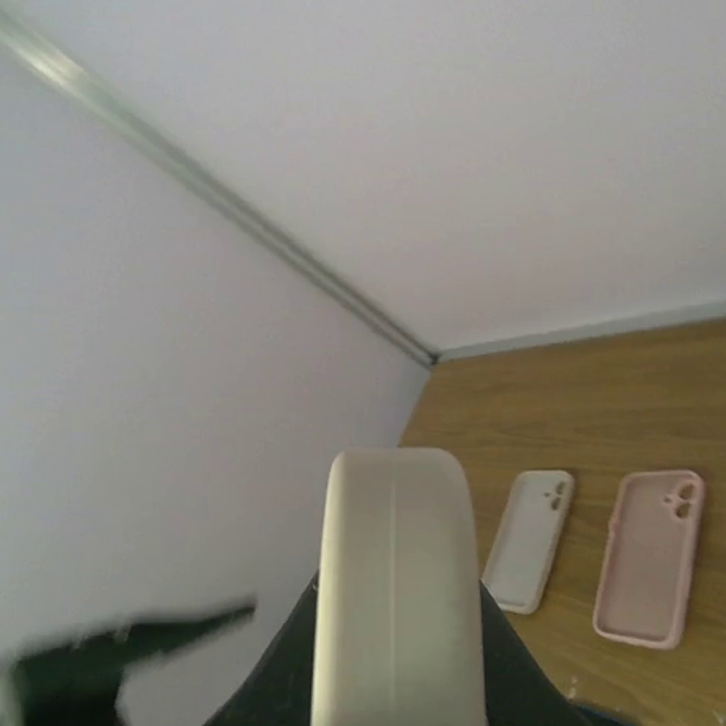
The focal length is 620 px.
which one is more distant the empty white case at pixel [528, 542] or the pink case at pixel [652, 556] The empty white case
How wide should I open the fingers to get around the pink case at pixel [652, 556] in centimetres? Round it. Around 8 centimeters
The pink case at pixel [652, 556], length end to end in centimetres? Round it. Around 15 centimeters
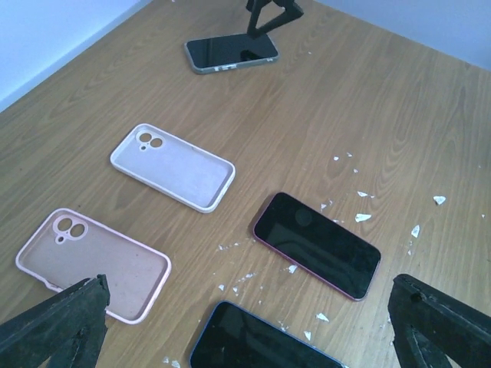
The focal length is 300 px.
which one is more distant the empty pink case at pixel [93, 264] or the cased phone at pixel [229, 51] The cased phone
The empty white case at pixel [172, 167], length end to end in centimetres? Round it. Around 16 centimeters
